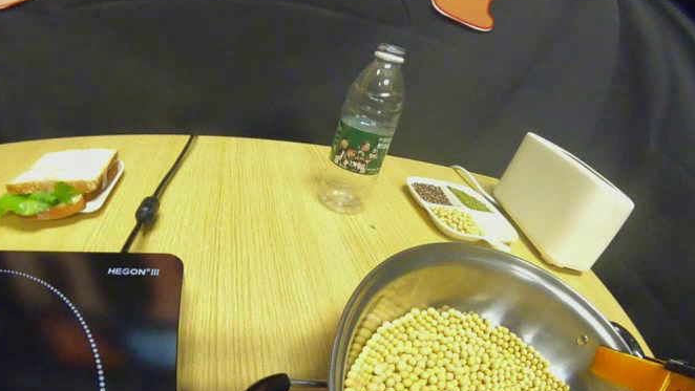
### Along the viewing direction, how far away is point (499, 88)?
about 64.2 cm

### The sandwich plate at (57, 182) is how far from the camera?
about 24.7 cm

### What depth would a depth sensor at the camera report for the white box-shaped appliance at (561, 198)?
about 43.1 cm

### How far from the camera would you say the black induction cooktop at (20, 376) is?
about 8.0 cm

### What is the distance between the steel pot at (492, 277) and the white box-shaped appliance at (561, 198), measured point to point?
about 27.4 cm

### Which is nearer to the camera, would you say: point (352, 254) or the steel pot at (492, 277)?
the steel pot at (492, 277)

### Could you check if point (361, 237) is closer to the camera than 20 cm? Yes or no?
no

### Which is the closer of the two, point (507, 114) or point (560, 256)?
point (560, 256)

